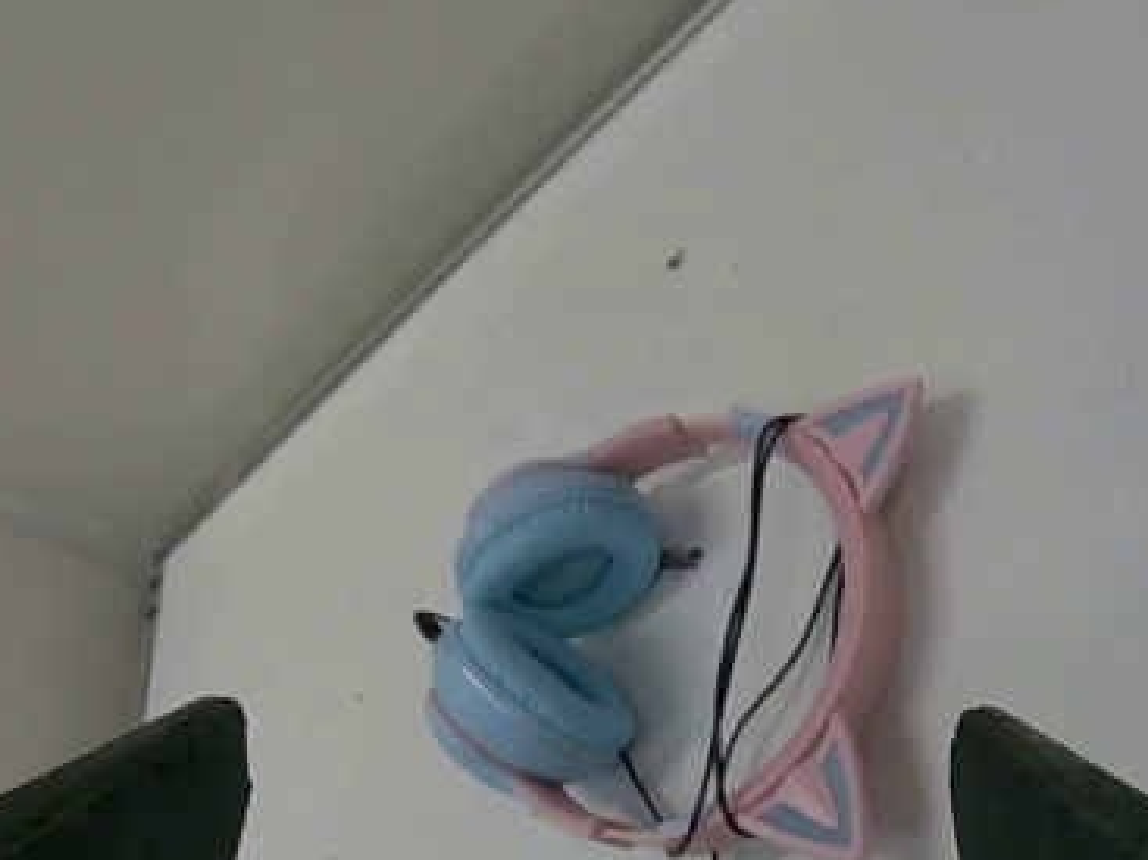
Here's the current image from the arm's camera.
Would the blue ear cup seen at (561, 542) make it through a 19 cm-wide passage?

yes

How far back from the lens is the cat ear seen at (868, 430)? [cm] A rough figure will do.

about 44 cm

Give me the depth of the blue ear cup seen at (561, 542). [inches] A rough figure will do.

about 20 in

